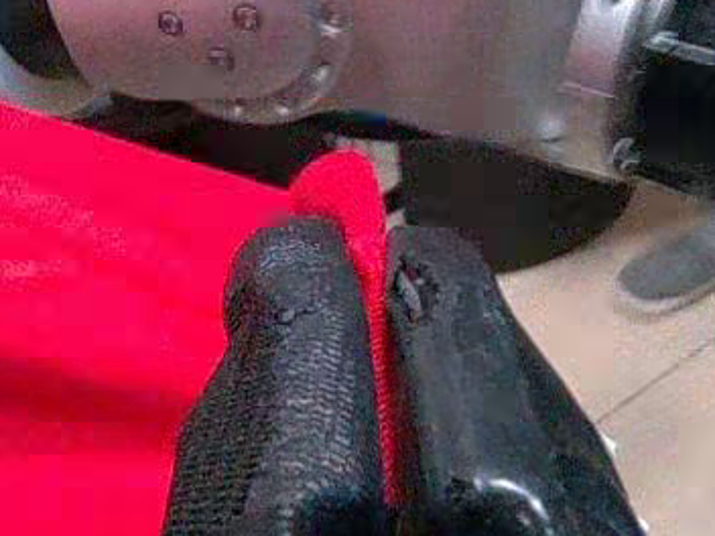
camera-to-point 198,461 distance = 64 millimetres
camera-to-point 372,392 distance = 67 millimetres
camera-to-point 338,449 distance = 60 millimetres
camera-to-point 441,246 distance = 84 millimetres
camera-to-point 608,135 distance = 140 millimetres
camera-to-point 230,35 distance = 155 millimetres
